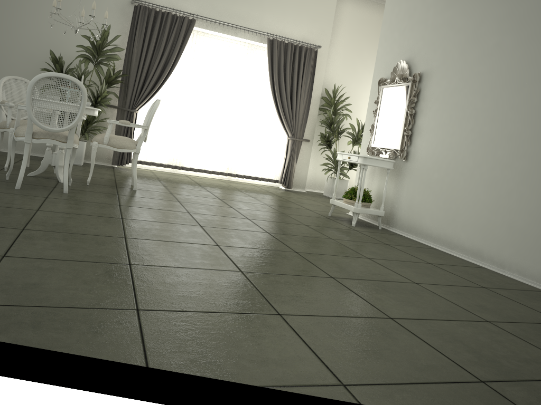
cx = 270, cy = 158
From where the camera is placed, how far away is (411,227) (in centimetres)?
507

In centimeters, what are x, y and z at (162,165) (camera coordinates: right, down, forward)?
(-180, 11, 777)

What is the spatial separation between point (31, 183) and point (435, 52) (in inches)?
173

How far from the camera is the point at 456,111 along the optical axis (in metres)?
4.67

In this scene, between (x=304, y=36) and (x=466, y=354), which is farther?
(x=304, y=36)

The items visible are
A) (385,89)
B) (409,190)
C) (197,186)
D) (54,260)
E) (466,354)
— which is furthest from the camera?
(197,186)

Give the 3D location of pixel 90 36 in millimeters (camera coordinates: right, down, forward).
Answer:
(-2807, -1913, 7277)

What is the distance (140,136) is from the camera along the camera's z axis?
18.2 feet

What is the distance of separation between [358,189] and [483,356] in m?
3.31

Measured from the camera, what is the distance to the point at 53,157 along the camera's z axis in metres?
5.01

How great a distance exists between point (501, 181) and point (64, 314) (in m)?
3.62

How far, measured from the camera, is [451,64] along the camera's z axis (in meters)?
4.85

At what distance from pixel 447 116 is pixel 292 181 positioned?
3.97 metres

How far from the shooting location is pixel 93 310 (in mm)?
1778

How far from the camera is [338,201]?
221 inches

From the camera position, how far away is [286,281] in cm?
259

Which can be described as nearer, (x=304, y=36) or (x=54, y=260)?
(x=54, y=260)

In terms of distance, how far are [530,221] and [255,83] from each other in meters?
5.33

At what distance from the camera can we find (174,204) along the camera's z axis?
15.3 feet

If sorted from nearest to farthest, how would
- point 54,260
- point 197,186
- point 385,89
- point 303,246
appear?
point 54,260 → point 303,246 → point 385,89 → point 197,186

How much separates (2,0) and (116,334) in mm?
6895

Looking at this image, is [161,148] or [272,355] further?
[161,148]

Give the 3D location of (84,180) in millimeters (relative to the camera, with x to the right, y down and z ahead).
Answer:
(-2120, 252, 5310)
